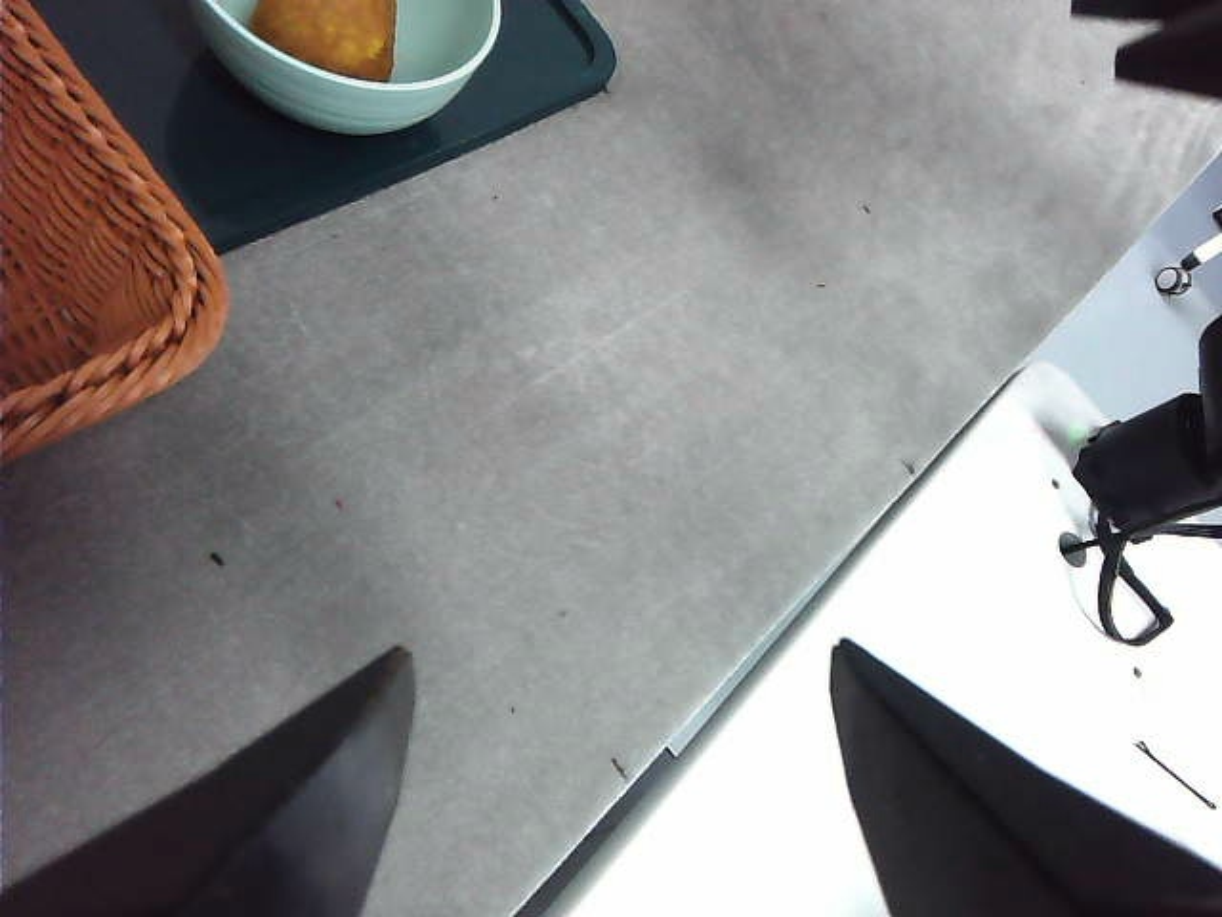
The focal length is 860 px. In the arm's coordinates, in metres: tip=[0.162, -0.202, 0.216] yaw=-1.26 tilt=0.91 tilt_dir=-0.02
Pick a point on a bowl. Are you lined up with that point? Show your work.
Bowl: at (443, 37)
Going straight down, the gripper lands at: (399, 811)
Gap right in the picture: about -0.025 m (as if seen from straight overhead; perspective puts the point's pixel right of the landing spot)
Gap up in the picture: about 0.303 m
Picture right, in the arm's axes = (cos(yaw), sin(yaw)) = (cos(-1.26), sin(-1.26)) = (0.306, -0.952)
Picture up, in the arm's axes = (-sin(yaw), cos(yaw)) = (0.952, 0.306)
Move = gap right * picture right + gap up * picture up = -0.025 * (0.306, -0.952) + 0.303 * (0.952, 0.306) = (0.281, 0.117) m
Target = tip + move = (0.162, -0.202) + (0.281, 0.117) = (0.443, -0.085) m
Distance to move = sqrt(0.281^2 + 0.117^2) = 0.304 m
Lined up (within 0.02 m)? 0.304 >= 0.02, so no
